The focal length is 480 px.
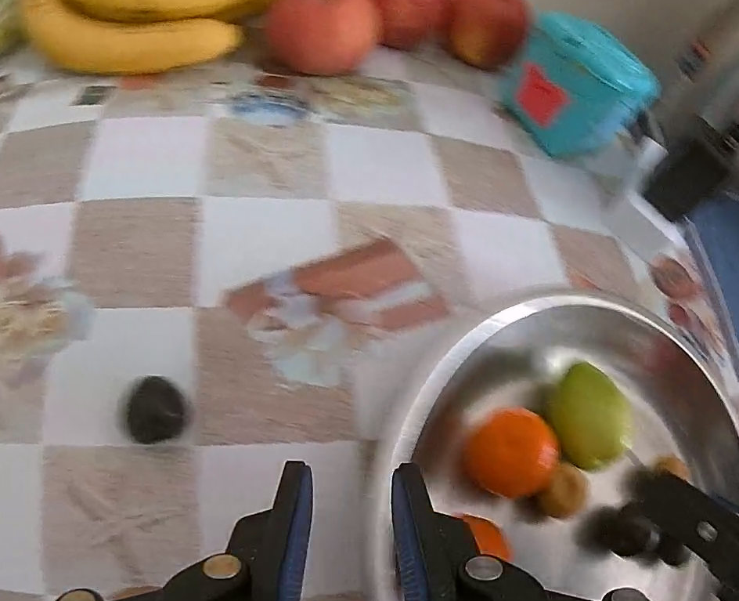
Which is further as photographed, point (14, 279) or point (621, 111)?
point (621, 111)

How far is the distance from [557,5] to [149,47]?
1.244 ft

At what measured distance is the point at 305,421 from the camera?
18.8 cm

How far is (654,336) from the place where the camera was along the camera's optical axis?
22.5cm

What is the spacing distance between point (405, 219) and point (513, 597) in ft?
0.68

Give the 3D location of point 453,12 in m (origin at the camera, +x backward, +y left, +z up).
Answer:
(-0.327, -0.068, 0.228)

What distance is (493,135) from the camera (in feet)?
1.02

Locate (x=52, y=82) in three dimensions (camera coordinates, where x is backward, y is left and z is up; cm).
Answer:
(-24.6, 20.6, 15.2)

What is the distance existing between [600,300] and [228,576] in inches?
8.24

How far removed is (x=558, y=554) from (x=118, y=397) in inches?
8.00

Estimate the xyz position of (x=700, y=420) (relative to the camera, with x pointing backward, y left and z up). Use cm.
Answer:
(-22.1, -19.0, -6.2)

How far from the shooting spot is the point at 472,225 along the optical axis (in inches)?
10.24

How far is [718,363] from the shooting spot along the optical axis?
0.27 meters

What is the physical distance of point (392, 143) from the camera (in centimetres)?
27.7

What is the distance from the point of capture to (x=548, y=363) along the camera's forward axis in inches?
8.75

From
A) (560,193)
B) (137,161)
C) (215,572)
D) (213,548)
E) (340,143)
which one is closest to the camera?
(215,572)

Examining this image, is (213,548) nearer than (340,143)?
Yes

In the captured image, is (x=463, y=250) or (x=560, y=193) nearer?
(x=463, y=250)

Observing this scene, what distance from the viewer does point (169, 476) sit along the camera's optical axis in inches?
6.44

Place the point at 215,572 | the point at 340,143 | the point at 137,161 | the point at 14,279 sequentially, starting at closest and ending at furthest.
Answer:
the point at 215,572
the point at 14,279
the point at 137,161
the point at 340,143

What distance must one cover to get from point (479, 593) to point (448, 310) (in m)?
0.17

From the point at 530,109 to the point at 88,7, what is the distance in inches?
12.10

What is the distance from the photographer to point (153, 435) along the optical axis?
15.7cm
